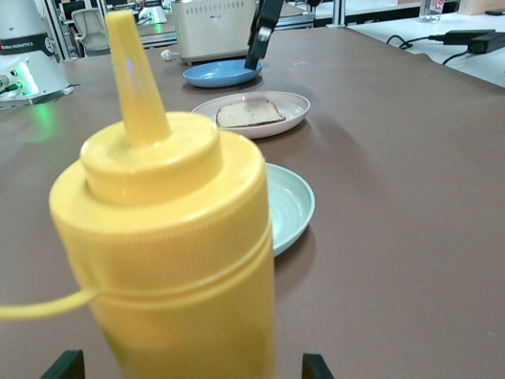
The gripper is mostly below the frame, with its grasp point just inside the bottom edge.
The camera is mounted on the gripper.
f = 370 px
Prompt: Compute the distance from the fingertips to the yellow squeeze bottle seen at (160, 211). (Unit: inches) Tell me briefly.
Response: The yellow squeeze bottle seen at (160, 211) is 4.0 in away.

